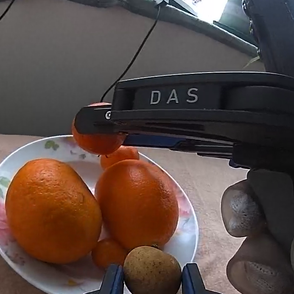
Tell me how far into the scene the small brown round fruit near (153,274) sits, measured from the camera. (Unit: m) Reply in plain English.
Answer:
The camera is separated from the small brown round fruit near (153,274) by 0.107m.
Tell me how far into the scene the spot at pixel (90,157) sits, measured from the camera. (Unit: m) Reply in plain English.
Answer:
The camera is separated from the spot at pixel (90,157) by 0.264m.
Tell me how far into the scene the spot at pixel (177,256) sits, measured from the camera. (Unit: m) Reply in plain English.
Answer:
The camera is separated from the spot at pixel (177,256) by 0.190m.
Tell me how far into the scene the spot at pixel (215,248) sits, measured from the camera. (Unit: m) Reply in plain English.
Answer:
The camera is separated from the spot at pixel (215,248) by 0.246m.
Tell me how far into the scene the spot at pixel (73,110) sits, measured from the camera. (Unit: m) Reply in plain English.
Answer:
The camera is separated from the spot at pixel (73,110) by 0.439m.
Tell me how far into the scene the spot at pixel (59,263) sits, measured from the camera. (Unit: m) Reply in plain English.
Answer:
The camera is separated from the spot at pixel (59,263) by 0.149m.
